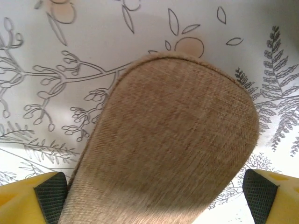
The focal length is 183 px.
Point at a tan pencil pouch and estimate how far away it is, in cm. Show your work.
Pixel: (172, 140)
Opposite edges: (95, 126), (226, 186)
Span in the image = √((226 − 95)² + (186 − 126)²) = 144 px
True span ≈ 5.9 cm
Depth = focal length × true span / span in the image = 183 × 5.9 / 144 = 7.5 cm
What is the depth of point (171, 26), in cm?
7.5
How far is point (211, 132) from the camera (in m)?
0.068
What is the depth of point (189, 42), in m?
0.078
